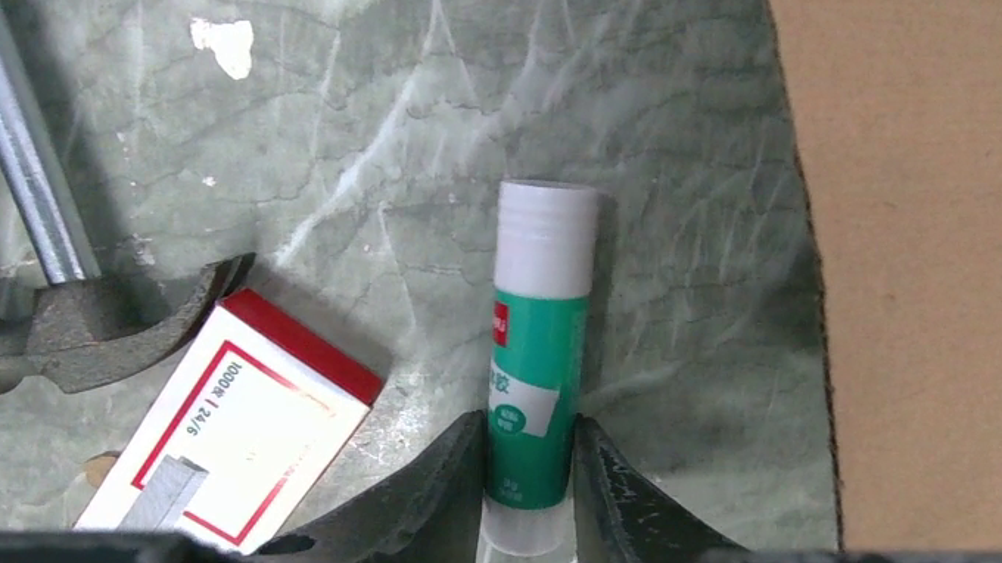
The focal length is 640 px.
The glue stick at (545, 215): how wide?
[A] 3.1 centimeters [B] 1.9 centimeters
[B] 1.9 centimeters
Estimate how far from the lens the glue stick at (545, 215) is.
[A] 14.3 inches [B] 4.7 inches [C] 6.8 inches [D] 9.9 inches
[B] 4.7 inches
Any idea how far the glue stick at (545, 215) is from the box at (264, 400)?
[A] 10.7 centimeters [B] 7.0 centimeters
[B] 7.0 centimeters
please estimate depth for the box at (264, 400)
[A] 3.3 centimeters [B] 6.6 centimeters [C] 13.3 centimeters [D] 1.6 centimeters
[C] 13.3 centimeters
